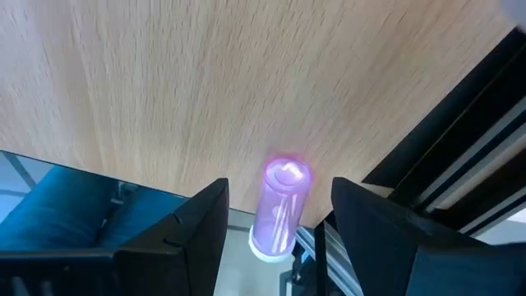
Operator: How far does the arm still need to advance before the fingertips are even with the slim pink bottle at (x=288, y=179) (cm)? No need to be exact.
Robot: Close to 2 cm.
